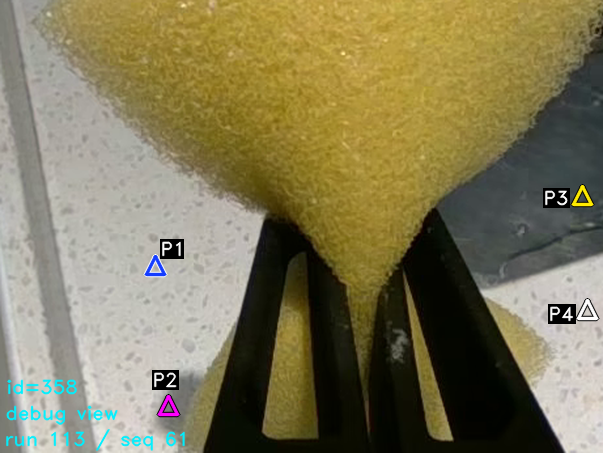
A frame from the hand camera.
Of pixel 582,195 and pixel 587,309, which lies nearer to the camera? pixel 587,309
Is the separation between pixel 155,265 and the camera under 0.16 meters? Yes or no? no
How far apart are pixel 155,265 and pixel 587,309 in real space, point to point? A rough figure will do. 0.19 meters
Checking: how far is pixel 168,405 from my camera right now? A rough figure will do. 0.35 meters
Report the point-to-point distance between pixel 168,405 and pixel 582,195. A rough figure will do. 0.38 meters
